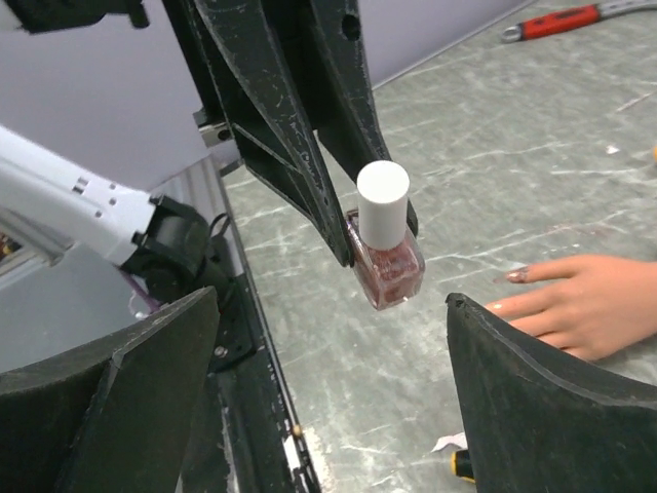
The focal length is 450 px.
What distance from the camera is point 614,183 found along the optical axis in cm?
45.4

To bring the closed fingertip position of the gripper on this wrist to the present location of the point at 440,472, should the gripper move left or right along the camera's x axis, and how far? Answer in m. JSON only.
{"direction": "right", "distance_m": 0.092}

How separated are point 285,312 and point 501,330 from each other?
425 mm

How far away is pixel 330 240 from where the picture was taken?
172 millimetres

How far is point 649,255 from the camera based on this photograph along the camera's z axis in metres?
0.40

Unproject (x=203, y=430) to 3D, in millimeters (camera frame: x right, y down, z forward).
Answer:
(-126, 187, 457)

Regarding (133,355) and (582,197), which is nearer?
(133,355)

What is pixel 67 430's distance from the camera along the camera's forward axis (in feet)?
0.24

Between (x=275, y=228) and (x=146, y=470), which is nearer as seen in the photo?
(x=146, y=470)

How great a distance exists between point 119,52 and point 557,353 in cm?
67.9

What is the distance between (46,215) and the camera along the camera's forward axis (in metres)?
0.41

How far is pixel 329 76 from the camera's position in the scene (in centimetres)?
16.2

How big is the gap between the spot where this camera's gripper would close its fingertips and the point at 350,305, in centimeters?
34.2

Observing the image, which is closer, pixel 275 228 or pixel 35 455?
pixel 35 455

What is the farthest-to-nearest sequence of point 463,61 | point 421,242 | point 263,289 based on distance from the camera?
1. point 463,61
2. point 263,289
3. point 421,242

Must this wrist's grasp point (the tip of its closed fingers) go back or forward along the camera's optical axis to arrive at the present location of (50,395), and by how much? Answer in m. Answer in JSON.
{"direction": "back", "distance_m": 0.080}

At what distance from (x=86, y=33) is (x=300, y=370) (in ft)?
1.67

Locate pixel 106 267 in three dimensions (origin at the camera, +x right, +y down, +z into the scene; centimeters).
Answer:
(-33.5, 3.2, 68.3)

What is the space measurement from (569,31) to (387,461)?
0.62 meters

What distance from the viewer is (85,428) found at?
3.08 inches

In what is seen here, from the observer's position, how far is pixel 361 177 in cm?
13.4

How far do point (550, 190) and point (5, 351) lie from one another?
0.76m

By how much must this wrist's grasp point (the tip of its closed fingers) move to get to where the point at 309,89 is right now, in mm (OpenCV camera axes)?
(-8, -80, 28)

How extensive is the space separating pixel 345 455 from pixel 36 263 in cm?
64.5

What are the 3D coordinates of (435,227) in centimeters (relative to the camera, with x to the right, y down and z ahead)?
(12.3, -2.2, 50.6)

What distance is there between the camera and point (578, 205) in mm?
455

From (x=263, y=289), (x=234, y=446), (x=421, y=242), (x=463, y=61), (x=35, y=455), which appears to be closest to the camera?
(x=35, y=455)
